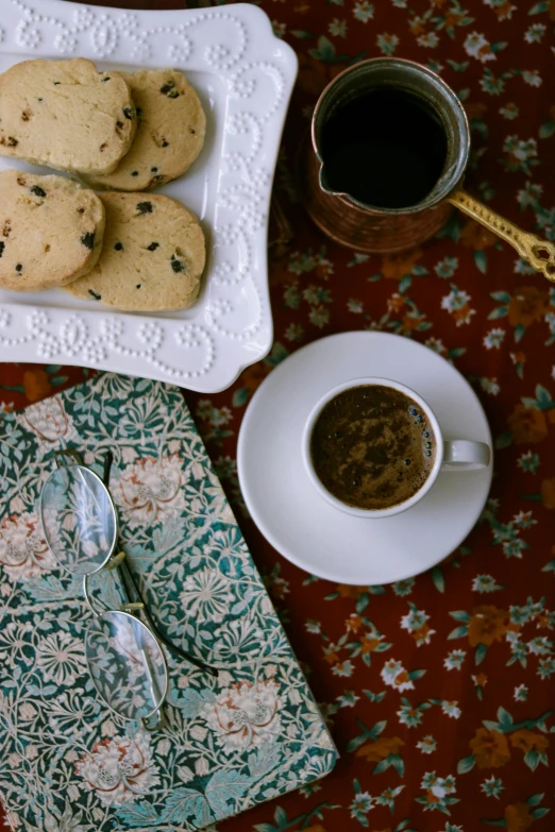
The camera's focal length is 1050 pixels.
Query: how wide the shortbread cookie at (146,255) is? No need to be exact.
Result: Best guess: 2 inches.
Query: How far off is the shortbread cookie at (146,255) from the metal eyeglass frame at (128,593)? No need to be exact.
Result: roughly 6 inches
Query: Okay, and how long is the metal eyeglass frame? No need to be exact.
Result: I'd put the metal eyeglass frame at 5 inches.
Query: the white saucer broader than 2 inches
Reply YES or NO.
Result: YES
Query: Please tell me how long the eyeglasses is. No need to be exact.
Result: Around 5 inches long.
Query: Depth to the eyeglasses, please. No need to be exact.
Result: Close to 19 inches.
